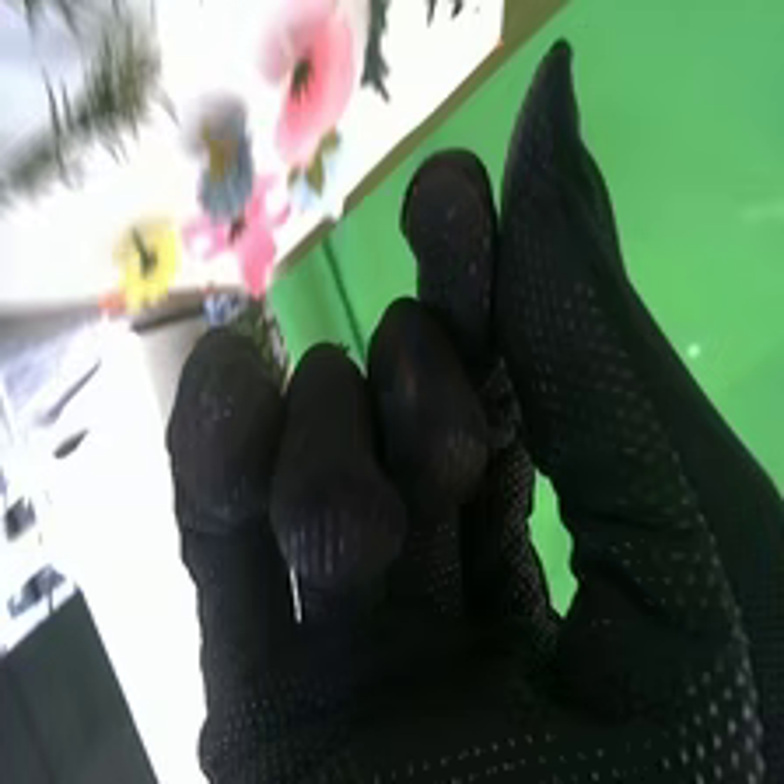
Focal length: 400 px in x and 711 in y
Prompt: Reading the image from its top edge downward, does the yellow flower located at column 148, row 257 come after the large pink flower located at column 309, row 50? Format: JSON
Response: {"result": "yes"}

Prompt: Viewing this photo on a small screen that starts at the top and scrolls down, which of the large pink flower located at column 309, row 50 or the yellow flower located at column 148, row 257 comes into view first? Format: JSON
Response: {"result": "the large pink flower"}

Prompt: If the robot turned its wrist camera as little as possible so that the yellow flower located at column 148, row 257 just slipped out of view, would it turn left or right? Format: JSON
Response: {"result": "right"}

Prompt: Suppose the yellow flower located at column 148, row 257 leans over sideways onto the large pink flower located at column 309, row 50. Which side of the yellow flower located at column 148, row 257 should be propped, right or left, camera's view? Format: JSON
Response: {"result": "right"}

